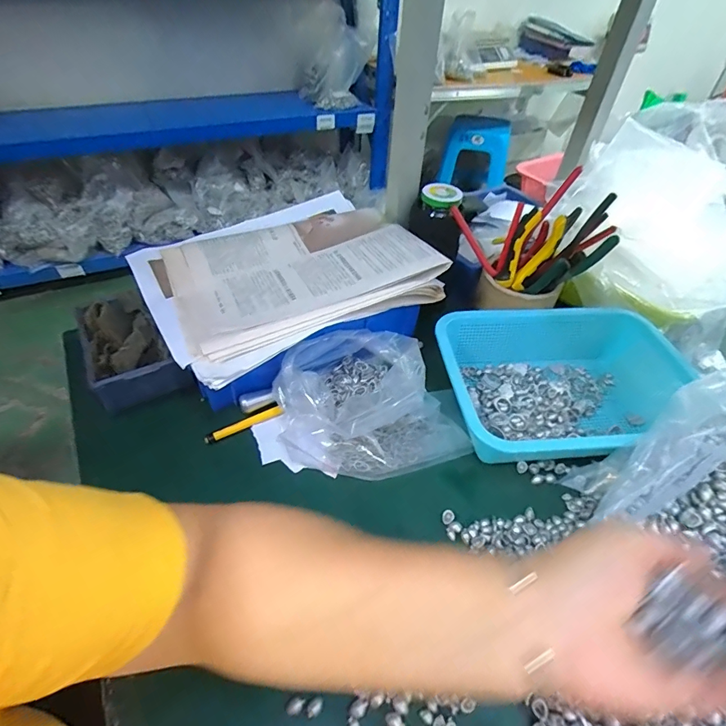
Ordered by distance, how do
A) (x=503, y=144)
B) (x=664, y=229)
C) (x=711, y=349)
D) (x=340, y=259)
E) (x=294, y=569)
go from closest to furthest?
(x=294, y=569) < (x=340, y=259) < (x=711, y=349) < (x=664, y=229) < (x=503, y=144)

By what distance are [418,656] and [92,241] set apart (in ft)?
8.548

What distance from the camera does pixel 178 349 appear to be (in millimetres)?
417

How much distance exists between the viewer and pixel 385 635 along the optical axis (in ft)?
0.662

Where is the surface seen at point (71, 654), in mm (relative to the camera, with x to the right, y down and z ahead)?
(-124, 124, 181)

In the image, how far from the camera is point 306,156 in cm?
203.5

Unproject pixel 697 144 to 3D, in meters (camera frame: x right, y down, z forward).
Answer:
(0.537, -0.351, 0.685)

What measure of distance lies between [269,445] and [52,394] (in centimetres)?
144.7

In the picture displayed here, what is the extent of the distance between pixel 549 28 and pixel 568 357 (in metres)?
2.122

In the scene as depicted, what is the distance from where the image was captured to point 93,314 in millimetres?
506

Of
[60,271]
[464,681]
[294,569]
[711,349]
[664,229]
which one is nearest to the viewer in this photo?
[464,681]

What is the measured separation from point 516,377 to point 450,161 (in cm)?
179.0

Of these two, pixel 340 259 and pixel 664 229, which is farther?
pixel 664 229

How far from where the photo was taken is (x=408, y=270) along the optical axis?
1.503ft

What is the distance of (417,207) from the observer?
1.732 ft

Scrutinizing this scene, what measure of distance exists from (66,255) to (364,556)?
249.5 centimetres

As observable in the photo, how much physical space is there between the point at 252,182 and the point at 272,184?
97mm

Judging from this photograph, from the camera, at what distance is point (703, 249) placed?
65.3cm

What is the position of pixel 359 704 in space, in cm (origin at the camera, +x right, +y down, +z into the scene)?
(-0.3, 24.1, 30.0)

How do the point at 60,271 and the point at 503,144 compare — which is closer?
the point at 503,144

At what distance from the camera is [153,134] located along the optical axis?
2094 millimetres

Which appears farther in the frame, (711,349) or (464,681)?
(711,349)

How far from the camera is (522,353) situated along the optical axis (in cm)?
54.0
